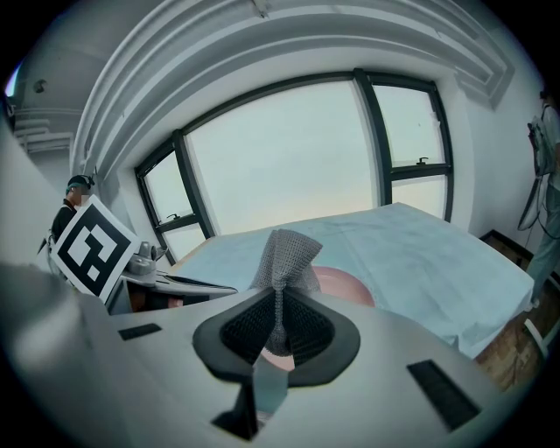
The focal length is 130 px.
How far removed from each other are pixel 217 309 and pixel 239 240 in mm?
727

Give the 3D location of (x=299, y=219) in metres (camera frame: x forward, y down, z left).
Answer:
(1.162, -0.034, -0.179)

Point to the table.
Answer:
[437,255]

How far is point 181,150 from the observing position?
102.7 centimetres

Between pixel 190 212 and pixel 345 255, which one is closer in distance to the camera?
pixel 345 255

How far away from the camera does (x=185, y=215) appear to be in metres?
1.363

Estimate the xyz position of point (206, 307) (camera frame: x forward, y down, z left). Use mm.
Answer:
(65, 50, 43)

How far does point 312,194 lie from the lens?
1070 mm

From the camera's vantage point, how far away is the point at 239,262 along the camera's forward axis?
52.5 centimetres

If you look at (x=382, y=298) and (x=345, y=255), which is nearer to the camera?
(x=382, y=298)

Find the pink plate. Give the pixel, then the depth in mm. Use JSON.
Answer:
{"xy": [349, 284], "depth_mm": 271}

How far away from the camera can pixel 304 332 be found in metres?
0.076

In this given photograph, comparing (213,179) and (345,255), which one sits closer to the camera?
(345,255)

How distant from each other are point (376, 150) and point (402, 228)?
0.742 m

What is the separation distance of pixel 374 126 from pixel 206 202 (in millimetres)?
1644

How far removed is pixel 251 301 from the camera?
0.264 feet

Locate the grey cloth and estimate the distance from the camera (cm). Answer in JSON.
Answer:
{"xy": [284, 249], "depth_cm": 11.2}

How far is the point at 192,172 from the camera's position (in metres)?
1.147

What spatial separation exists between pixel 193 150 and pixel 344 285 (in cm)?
158.0

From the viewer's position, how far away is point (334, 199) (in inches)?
41.37
